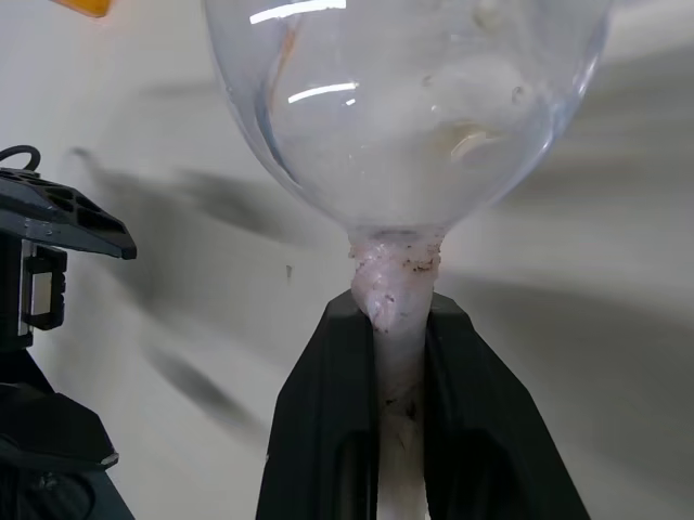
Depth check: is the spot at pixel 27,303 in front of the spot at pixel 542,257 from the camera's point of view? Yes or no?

no

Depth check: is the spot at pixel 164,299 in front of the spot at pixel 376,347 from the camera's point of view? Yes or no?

no

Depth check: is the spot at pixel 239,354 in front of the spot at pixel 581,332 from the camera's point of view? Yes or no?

no

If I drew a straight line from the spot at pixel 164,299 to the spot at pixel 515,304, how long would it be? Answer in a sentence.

Measured point to point, the spot at pixel 164,299 and the spot at pixel 515,304 are 18.4 cm apart.

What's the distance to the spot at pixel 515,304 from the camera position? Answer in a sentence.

From the viewpoint of this photo, the spot at pixel 515,304 is 11.4 cm away.

